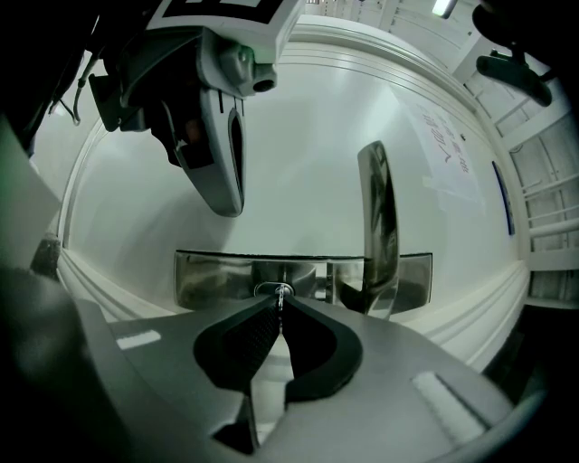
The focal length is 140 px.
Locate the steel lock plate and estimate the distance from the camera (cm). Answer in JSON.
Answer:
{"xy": [209, 276], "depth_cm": 13.5}

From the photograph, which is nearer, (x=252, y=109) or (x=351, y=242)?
(x=351, y=242)

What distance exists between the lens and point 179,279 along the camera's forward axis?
0.136 metres

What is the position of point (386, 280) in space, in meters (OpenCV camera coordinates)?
(0.059, 0.032, 0.068)

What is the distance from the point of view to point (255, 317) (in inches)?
2.81

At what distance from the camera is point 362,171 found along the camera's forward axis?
0.306ft

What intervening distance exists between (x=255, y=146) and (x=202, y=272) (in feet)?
0.563

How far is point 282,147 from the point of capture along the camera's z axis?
0.163 m

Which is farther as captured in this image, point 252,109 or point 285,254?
point 252,109

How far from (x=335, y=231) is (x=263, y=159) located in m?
0.123

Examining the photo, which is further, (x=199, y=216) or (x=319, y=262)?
(x=199, y=216)

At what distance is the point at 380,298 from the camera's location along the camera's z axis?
0.227ft

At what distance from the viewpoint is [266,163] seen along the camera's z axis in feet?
0.525

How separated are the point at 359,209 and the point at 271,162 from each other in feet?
0.394

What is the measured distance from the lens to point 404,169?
0.152 metres

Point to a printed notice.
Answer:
(448, 135)

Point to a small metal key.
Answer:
(281, 296)

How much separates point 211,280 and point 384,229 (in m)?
0.166

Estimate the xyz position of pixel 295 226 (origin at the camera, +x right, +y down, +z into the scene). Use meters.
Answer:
(0.008, -0.001, 0.146)

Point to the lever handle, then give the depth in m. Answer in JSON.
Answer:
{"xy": [380, 225], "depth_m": 0.078}

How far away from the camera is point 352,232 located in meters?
0.143
